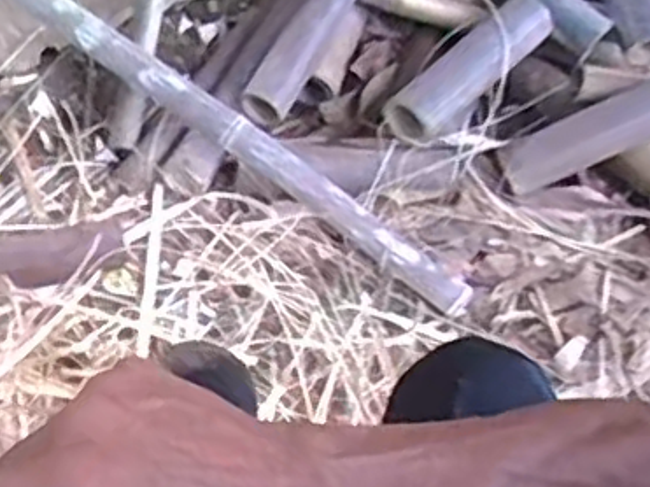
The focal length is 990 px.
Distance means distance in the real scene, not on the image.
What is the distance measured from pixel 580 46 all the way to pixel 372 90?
348 mm

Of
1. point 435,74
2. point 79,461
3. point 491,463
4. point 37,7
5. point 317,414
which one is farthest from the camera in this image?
point 435,74

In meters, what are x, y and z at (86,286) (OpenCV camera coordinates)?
(-0.309, 0.055, 1.261)

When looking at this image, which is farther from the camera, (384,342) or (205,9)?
(205,9)

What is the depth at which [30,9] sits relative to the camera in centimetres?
140.7

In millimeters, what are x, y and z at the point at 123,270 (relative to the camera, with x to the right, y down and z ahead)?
(-273, 36, 1327)

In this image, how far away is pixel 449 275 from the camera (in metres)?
1.395

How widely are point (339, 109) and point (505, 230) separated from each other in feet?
1.010

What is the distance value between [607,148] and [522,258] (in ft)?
0.770

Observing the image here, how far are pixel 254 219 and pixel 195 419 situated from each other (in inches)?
42.79

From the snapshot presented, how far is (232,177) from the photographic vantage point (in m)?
1.462

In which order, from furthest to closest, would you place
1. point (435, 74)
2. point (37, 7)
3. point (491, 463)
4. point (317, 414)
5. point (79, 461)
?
1. point (435, 74)
2. point (37, 7)
3. point (317, 414)
4. point (491, 463)
5. point (79, 461)

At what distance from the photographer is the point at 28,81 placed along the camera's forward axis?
1.470m

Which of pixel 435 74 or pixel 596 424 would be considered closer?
pixel 596 424

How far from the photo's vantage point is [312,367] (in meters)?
1.237

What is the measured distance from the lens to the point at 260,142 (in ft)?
4.449

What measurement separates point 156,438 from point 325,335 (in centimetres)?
93.6

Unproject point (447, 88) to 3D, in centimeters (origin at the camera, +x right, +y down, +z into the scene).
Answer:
(17.7, -22.6, 152.1)

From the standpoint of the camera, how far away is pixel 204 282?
1327 mm

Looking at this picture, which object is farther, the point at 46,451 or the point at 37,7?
the point at 37,7

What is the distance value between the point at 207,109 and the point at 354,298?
0.326m

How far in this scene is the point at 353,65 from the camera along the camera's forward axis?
165.3 cm

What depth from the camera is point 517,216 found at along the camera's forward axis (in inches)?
59.86
